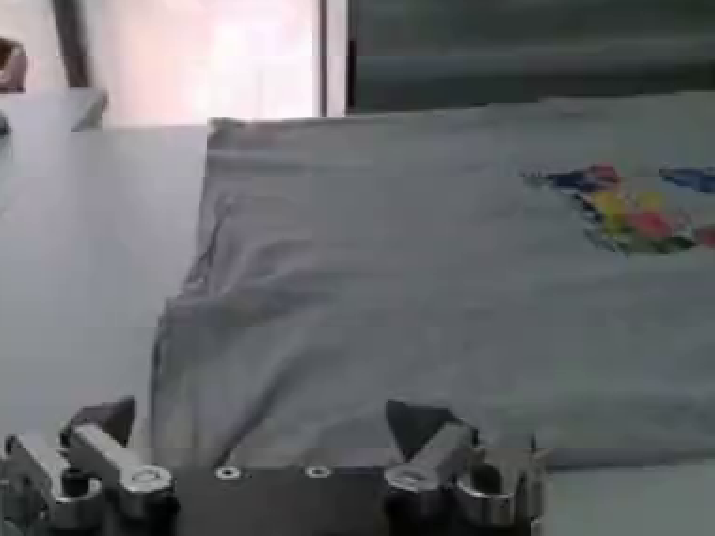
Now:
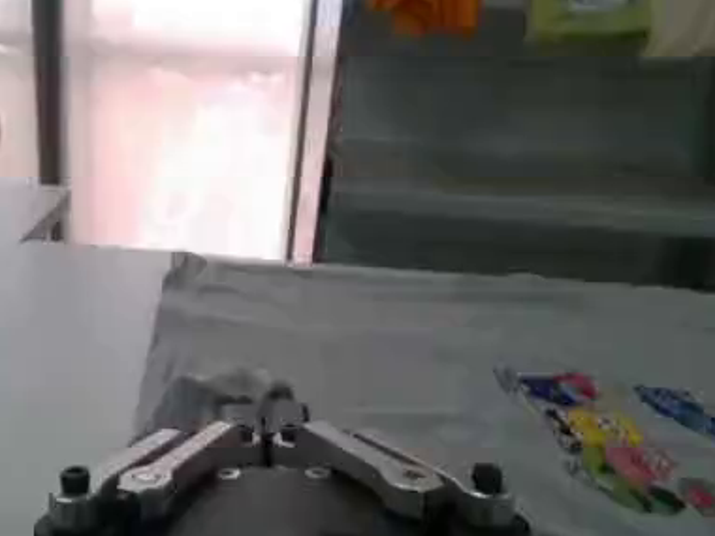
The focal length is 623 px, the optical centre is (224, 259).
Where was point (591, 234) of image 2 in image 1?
[630, 79]
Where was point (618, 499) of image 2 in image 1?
[634, 248]
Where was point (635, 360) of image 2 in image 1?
[658, 151]
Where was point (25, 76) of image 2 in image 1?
[41, 2]
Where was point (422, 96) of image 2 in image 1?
out of view
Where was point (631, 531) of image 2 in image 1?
[645, 267]
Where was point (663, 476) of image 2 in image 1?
[679, 228]
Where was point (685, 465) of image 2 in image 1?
[700, 217]
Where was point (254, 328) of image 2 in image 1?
[296, 168]
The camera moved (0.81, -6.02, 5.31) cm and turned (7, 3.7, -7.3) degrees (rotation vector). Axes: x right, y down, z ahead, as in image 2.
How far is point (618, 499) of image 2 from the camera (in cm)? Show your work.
In image 1: (634, 248)
Lens distortion: small
With the camera's turn undone = (634, 248) rotated by (-7, -3.7, 7.3) degrees = (576, 371)
Disparity in y = 371 - 499 = -128 px
Pixels from centre = 371 - 259 = 112 px
Depth = (focal length * move down - pixels from centre * move ahead) / disparity = (623 * (-6.02) - 112 * 5.31) / (-128) = (-3750.46 - 594.72) / (-128) = -4345.18 / (-128) = 33.9 cm
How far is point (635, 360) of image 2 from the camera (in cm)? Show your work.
In image 1: (658, 151)
Lens distortion: small
With the camera's turn undone = (658, 151) rotated by (-7, -3.7, 7.3) degrees = (602, 281)
Disparity in y = 281 - 360 = -79 px
Pixels from centre = 281 - 259 = 22 px
Depth = (focal length * move down - pixels from centre * move ahead) / disparity = (623 * (-6.02) - 22 * 5.31) / (-79) = (-3750.46 - 116.82) / (-79) = -3867.28 / (-79) = 49.0 cm
